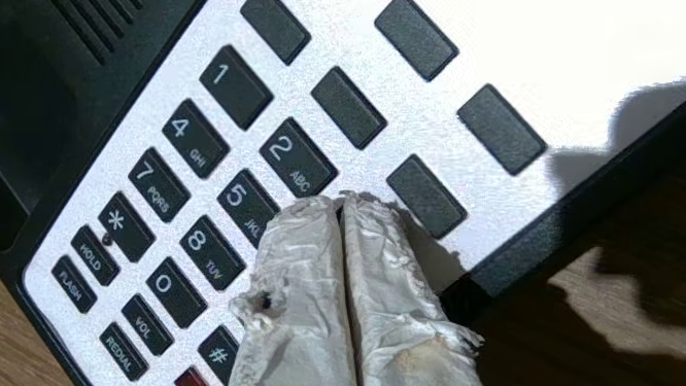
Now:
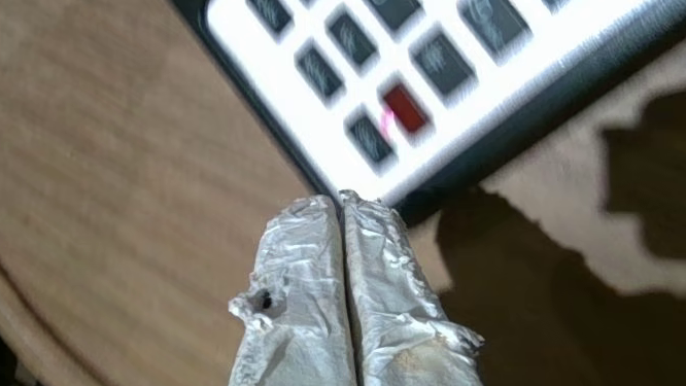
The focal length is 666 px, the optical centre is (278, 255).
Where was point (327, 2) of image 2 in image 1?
[122, 288]
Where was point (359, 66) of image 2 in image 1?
[156, 349]
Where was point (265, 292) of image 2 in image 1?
on the gripper
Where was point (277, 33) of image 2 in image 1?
[83, 310]
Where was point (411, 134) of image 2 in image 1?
out of view
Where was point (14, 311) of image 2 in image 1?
out of view
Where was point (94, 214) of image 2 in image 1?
out of view
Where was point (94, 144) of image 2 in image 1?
out of view
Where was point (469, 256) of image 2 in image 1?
out of view
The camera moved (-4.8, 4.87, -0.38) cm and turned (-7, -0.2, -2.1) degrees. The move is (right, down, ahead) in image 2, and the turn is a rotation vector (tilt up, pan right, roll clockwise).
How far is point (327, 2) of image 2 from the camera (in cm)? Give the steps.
Same point in image 1: (122, 288)
Lens distortion: small
With the camera's turn undone = (122, 288) rotated by (7, 0.2, 2.1) degrees = (125, 201)
Shift in x = 125 − 327 = -202 px
Pixels from centre = 125 − 278 = -153 px
Depth = (focal length × move right − pixels from centre × move ahead) / shift = (666 × (-4.8) − (-153) × (-0.38)) / (-202) = (-3196.8 − 58.14) / (-202) = -3254.94 / (-202) = 16.1 cm
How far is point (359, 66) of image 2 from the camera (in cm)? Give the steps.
Same point in image 1: (156, 349)
Lens distortion: small
With the camera's turn undone = (156, 349) rotated by (7, 0.2, 2.1) degrees = (158, 263)
Shift in x = 158 − 359 = -201 px
Pixels from centre = 158 − 278 = -120 px
Depth = (focal length × move right − pixels from centre × move ahead) / shift = (666 × (-4.8) − (-120) × (-0.38)) / (-201) = (-3196.8 − 45.6) / (-201) = -3242.4 / (-201) = 16.1 cm
